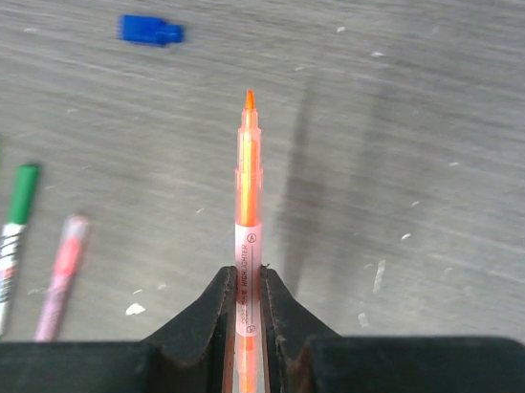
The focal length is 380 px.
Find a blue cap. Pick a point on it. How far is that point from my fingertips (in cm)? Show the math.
Where the fingertips would meet: pixel (245, 273), depth ~ 14.9 cm
Blue cap: pixel (151, 31), depth ~ 19.5 cm
Forward = object depth - fingertip depth = 19.5 - 14.9 = 4.6 cm
Right of the fingertips ~ -5.0 cm
Down from the fingertips ~ -12.1 cm
Distance = sqrt(forward**2 + right**2 + down**2) = sqrt(4.6**2 + (-5.0)**2 + (-12.1)**2) = 13.9 cm
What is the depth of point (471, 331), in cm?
19.1
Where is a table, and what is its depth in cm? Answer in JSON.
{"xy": [448, 138], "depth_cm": 17.8}
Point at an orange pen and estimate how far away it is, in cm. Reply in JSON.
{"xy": [247, 214], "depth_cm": 13.2}
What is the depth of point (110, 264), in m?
0.242
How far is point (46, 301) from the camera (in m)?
0.251
